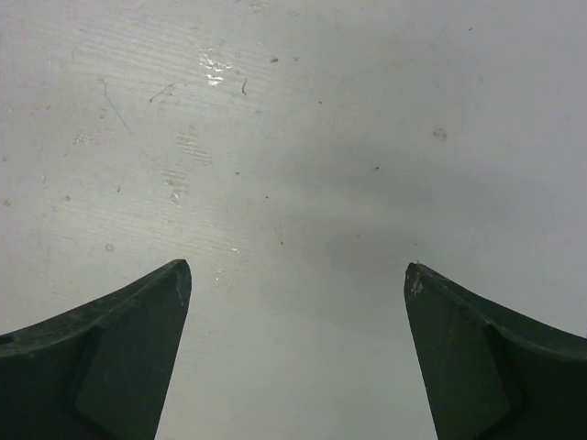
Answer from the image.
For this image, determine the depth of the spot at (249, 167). roughly 295 mm
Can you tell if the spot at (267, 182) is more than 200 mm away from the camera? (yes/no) yes
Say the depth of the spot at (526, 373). roughly 67 mm
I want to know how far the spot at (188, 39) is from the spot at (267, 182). roughly 112 mm
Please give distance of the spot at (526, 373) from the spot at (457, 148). roughly 256 mm
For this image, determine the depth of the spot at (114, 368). roughly 90 mm
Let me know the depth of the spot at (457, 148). roughly 296 mm
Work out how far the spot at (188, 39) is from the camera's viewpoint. roughly 274 mm
